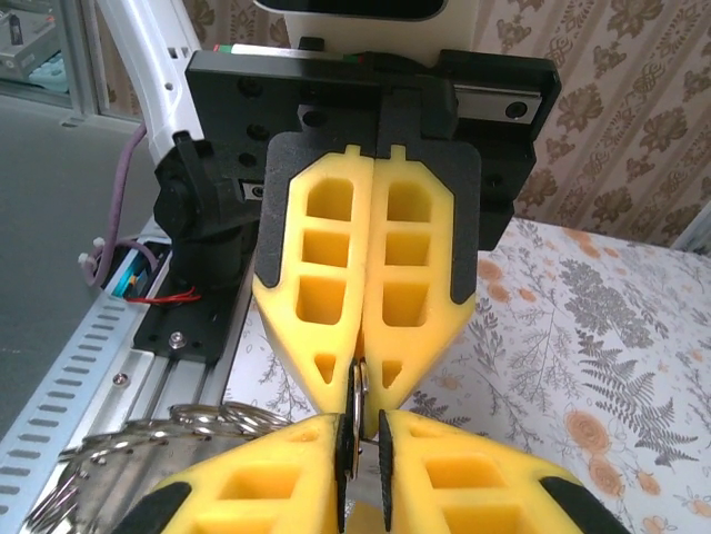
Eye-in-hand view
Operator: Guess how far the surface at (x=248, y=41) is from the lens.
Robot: The depth is 58.2 cm.
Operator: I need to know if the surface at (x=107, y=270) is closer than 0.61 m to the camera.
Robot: yes
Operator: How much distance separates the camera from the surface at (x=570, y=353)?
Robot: I'd estimate 46.3 cm.
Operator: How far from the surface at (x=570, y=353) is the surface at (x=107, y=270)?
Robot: Around 47.7 cm, point to point.
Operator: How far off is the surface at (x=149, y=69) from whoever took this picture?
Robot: I'd say 31.8 cm.
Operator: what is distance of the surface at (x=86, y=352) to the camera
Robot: That's 34.3 cm.
